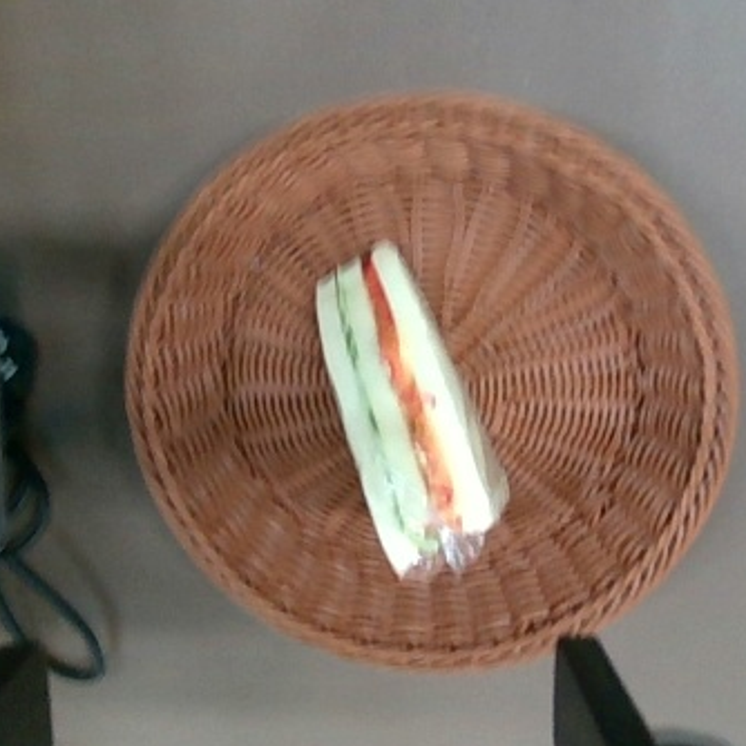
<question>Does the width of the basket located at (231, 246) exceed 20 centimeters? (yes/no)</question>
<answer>yes</answer>
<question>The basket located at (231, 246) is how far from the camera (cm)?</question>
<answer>41.7 centimeters</answer>
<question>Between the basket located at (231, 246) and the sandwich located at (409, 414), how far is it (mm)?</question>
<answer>124 millimeters</answer>
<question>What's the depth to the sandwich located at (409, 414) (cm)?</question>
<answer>37.6 centimeters</answer>
